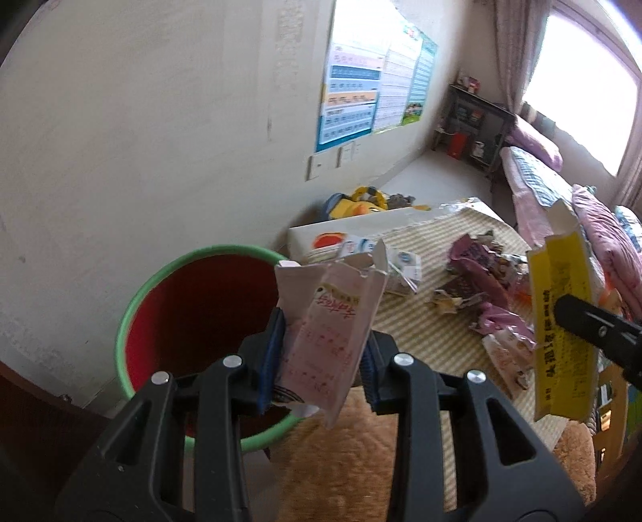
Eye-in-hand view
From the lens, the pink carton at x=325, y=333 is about 0.08 m away.
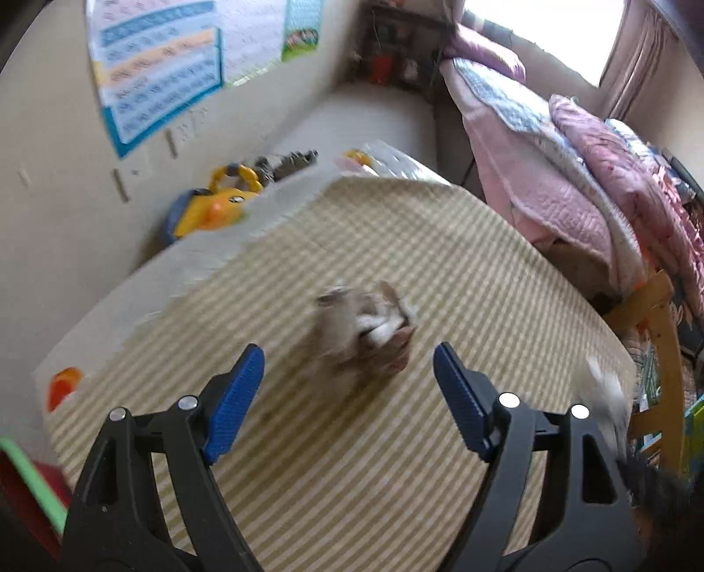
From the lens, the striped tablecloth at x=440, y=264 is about 0.24 m away.
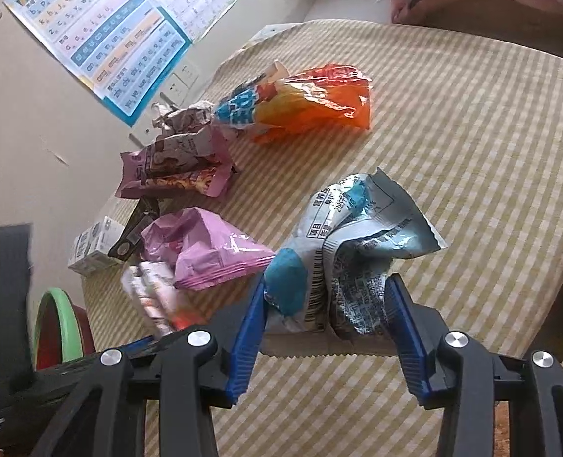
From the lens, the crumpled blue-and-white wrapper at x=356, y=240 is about 0.11 m away.
